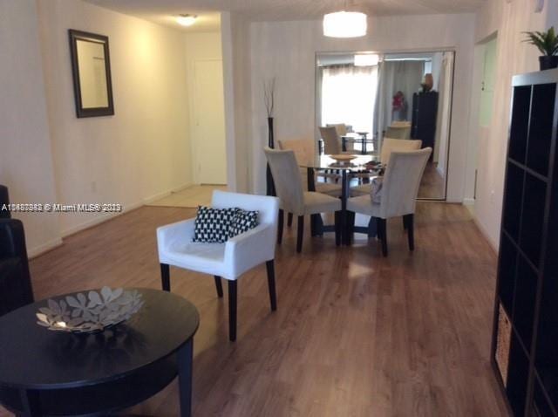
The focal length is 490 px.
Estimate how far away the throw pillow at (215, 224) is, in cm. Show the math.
Edge pixels: (192, 240), (238, 209)
Actual span ~ 35.1 cm
Apparent span = sqrt((238 - 192)**2 + (240 - 209)**2) = 55 px
Distance from the camera = focal length * actual span / apparent span = 490 * 35.1 / 55 = 312.7 cm
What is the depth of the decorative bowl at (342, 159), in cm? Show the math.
Edge pixels: (330, 157), (357, 157)
Actual span ~ 26.5 cm
Apparent span = 357 - 330 = 27 px
Distance from the camera = focal length * actual span / apparent span = 490 * 26.5 / 27 = 480.9 cm
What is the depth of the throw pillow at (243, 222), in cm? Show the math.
Edge pixels: (230, 224), (258, 224)
Actual span ~ 17.1 cm
Apparent span = 258 - 230 = 28 px
Distance from the camera = focal length * actual span / apparent span = 490 * 17.1 / 28 = 299.2 cm
